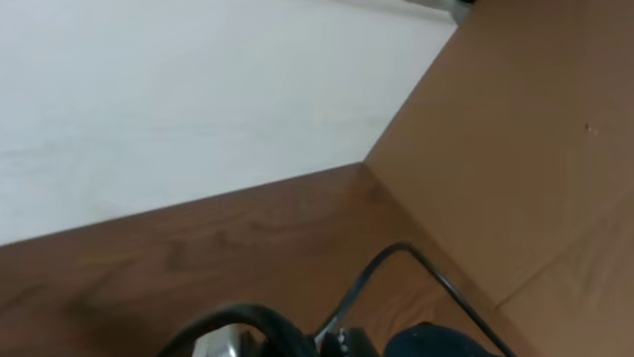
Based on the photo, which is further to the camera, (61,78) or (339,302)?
(339,302)

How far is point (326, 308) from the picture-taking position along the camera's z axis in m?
0.735

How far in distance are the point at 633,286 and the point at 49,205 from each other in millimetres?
871

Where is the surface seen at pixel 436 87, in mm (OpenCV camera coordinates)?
(234, -177, 969)

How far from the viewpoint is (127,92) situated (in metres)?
0.511

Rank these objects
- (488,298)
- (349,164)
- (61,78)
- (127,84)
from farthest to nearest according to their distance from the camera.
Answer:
1. (349,164)
2. (488,298)
3. (127,84)
4. (61,78)

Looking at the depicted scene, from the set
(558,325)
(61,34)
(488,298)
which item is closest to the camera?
(61,34)

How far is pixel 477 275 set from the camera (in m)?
0.975

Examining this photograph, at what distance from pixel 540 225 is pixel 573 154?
138 mm

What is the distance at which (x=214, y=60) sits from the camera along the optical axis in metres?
0.562

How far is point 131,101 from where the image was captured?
526 millimetres

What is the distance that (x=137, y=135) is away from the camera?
22.41 inches

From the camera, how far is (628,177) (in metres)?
0.786

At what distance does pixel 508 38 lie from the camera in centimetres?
87.4

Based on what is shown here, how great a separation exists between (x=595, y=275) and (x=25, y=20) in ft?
2.908

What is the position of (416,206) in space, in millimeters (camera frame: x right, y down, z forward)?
(209, 59, 1037)

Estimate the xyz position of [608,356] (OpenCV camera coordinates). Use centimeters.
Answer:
(50.2, 30.5, 84.3)

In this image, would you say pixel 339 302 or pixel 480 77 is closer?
pixel 339 302

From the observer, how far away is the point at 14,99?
0.432m

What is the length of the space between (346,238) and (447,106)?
327 mm

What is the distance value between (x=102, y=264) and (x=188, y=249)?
11.9 centimetres

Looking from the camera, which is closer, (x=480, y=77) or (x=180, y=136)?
(x=180, y=136)

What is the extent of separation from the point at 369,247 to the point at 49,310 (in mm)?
532
